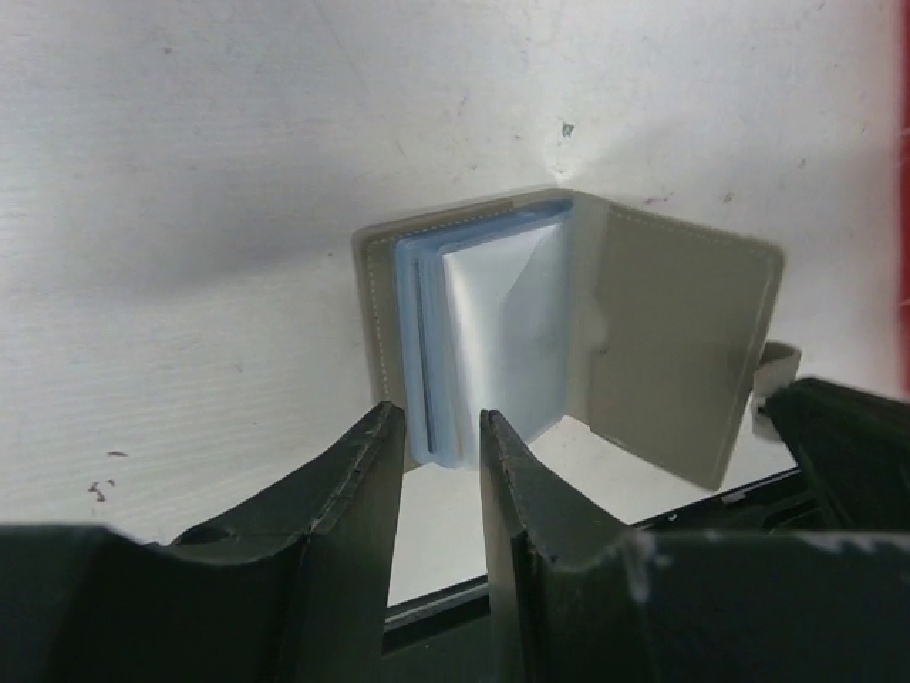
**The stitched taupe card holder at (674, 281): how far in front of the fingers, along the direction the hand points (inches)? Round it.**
3 inches

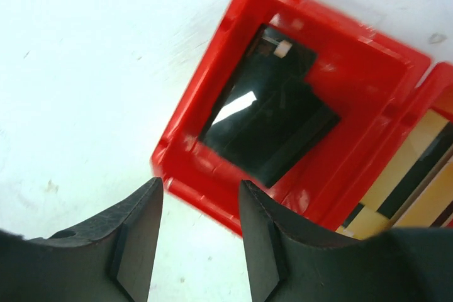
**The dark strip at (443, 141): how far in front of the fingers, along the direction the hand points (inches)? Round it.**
2 inches

